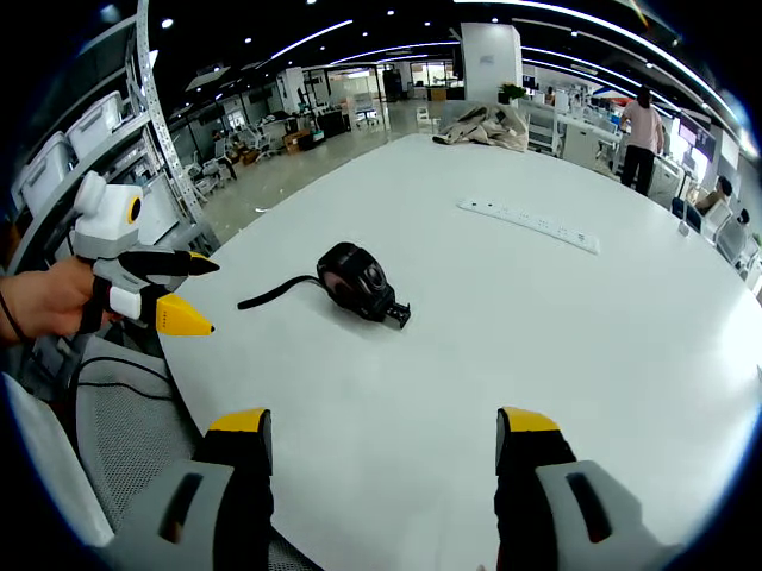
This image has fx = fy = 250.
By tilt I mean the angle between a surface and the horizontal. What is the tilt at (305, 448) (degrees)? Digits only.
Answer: 0
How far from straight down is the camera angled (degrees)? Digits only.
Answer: 44
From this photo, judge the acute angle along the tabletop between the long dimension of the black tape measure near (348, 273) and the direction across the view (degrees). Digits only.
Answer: 5
